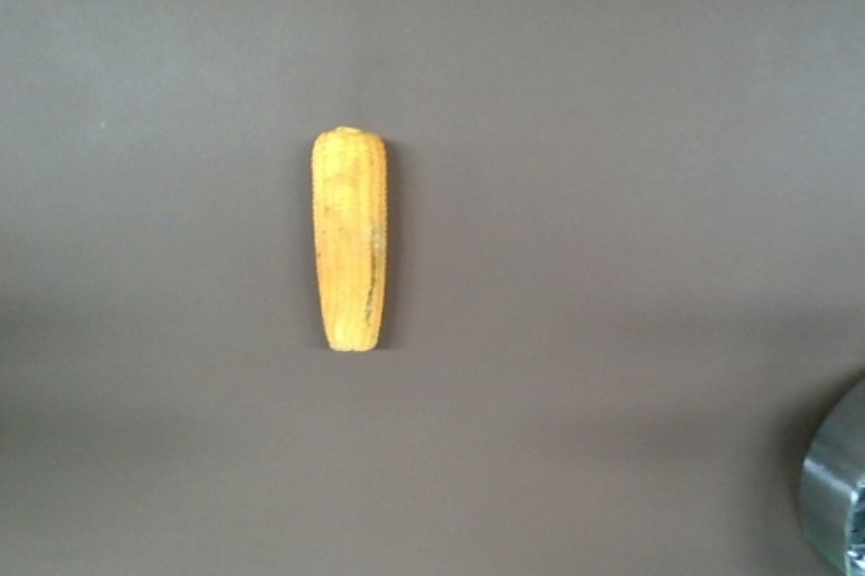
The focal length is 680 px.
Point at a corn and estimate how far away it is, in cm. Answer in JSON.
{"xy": [348, 156], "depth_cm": 44.5}
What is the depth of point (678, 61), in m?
0.47
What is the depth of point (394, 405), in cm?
53.4
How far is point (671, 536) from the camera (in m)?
0.57
